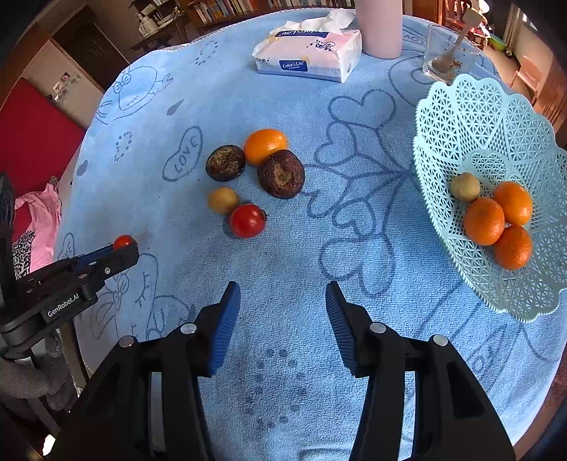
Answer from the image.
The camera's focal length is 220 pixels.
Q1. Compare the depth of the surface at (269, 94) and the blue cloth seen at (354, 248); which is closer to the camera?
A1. the blue cloth seen at (354, 248)

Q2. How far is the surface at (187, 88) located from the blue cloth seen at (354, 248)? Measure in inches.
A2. 14.3 inches

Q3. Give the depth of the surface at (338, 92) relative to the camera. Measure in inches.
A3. 7.9 inches

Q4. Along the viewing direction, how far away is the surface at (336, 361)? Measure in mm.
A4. 142 millimeters

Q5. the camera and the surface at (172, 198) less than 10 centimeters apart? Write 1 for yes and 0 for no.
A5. 0

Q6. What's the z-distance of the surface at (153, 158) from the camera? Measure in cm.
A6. 26.0 centimeters

